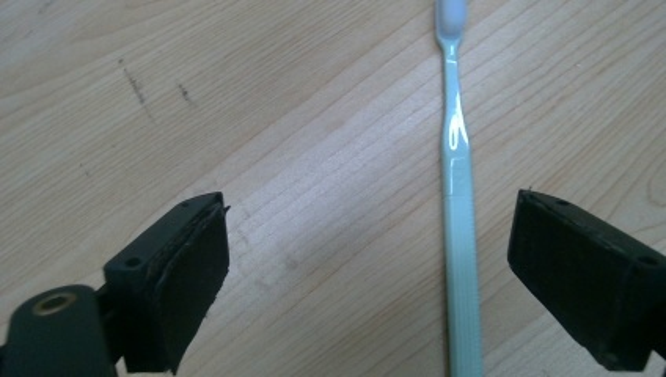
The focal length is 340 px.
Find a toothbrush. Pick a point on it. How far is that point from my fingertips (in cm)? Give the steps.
Where the fingertips would meet: pixel (362, 211), depth ≈ 11.4 cm
Toothbrush: pixel (457, 236), depth ≈ 14.9 cm
Forward = object depth - fingertip depth = 14.9 - 11.4 = 3.5 cm
Right of the fingertips ≈ 4.5 cm
Down from the fingertips ≈ 1.3 cm
Total distance = sqrt(forward^2 + right^2 + down^2) = sqrt(3.5^2 + 4.5^2 + 1.3^2) = 5.8 cm
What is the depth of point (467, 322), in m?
0.143
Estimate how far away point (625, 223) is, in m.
0.147
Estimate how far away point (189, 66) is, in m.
0.177
